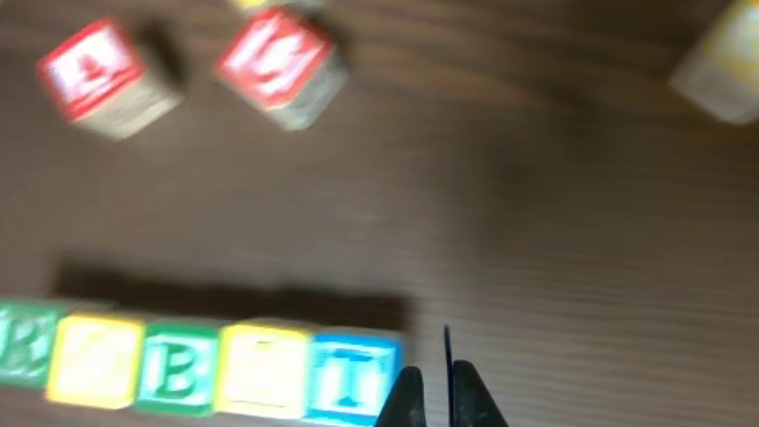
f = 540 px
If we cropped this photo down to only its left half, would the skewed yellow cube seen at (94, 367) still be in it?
yes
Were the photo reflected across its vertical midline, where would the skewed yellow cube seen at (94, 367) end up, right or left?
right
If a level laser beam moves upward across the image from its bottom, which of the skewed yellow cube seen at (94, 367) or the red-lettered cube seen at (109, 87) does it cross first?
the skewed yellow cube
